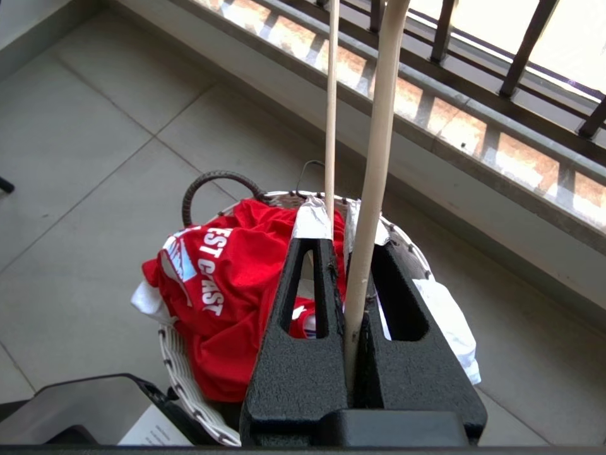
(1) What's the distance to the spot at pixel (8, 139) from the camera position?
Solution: 118.1 cm
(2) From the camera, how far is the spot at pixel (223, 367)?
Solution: 46.3 cm
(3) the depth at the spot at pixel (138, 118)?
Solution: 113.9 cm
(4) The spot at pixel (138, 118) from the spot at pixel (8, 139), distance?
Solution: 39.8 cm
